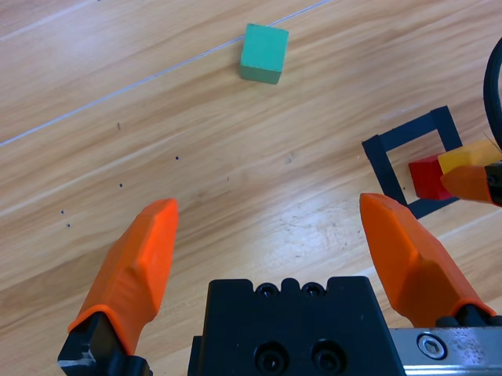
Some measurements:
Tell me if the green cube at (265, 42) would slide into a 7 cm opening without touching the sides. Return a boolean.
True
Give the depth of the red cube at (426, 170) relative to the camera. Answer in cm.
~30.5 cm
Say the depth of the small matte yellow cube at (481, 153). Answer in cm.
~25.4 cm
